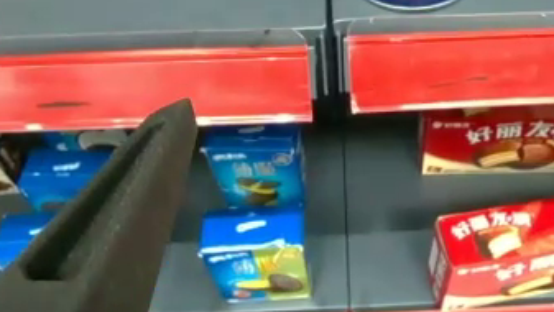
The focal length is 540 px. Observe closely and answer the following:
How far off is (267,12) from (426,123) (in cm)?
36.4

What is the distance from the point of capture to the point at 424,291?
22.93 inches

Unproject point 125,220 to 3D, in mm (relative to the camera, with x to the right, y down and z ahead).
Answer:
(-24, 10, 92)

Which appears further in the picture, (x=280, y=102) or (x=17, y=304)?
(x=280, y=102)

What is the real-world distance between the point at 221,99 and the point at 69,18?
0.09 m

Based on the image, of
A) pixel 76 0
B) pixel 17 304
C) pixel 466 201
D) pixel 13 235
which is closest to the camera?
pixel 17 304

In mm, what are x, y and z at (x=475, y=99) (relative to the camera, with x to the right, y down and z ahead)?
(101, -29, 261)

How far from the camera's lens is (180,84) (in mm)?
279

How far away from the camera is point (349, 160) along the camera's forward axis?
69.5 centimetres

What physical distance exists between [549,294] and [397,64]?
42.4 centimetres

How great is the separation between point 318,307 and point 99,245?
1.760 ft

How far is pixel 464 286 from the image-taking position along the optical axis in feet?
1.68

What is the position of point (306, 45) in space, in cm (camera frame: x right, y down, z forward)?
(1.5, -5.4, 26.2)

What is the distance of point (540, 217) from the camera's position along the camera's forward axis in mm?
487

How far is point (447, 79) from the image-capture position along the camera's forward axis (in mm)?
258

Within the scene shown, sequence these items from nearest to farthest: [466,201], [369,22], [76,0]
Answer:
[369,22] < [76,0] < [466,201]

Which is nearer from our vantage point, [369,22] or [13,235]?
[369,22]

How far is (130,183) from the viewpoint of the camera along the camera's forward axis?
0.326ft

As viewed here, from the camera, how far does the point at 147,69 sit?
0.28m

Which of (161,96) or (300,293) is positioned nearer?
(161,96)

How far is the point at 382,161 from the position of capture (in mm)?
685

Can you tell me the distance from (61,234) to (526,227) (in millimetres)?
482

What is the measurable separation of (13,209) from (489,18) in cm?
63.9
